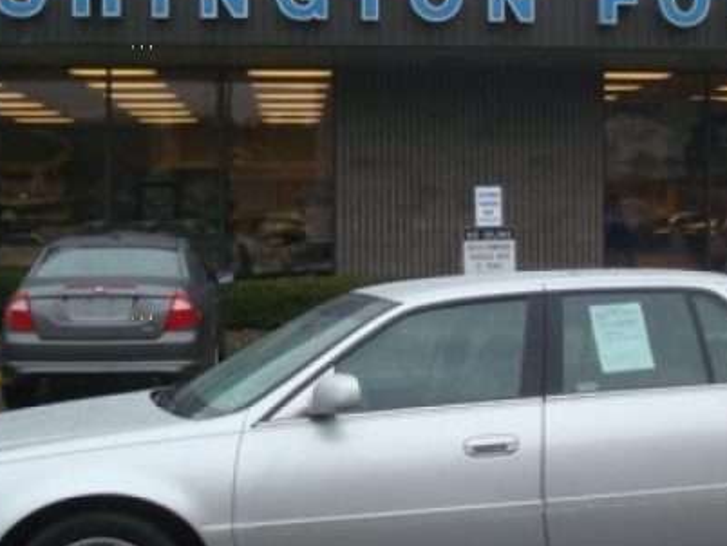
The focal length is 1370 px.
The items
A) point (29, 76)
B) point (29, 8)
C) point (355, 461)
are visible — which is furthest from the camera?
point (29, 76)

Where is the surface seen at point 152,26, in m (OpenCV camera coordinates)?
(-2.15, -2.53, 14.24)

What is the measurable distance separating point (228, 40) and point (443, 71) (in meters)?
3.08

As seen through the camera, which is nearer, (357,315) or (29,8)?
(357,315)

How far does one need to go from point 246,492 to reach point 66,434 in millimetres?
765

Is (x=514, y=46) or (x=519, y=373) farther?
(x=514, y=46)

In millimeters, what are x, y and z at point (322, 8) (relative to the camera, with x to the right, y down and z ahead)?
(-415, -2715, 14080)

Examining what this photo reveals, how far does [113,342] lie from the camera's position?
34.5 feet

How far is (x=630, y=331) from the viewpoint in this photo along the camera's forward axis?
5.45 m

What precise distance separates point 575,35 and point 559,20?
0.23m

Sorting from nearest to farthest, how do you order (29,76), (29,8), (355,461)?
(355,461), (29,8), (29,76)

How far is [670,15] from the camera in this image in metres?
14.2

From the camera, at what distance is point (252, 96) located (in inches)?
653

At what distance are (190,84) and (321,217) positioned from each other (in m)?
2.21

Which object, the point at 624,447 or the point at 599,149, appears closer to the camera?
the point at 624,447

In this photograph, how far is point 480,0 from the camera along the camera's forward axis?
1418 cm

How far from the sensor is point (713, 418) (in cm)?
525

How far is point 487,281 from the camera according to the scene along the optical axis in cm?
566

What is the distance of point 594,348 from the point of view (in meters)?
5.40

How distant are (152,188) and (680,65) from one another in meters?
6.49

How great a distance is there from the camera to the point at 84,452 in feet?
16.6

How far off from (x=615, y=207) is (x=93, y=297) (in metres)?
8.02

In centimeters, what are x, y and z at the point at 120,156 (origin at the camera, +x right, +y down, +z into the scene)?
(-287, -139, 1662)
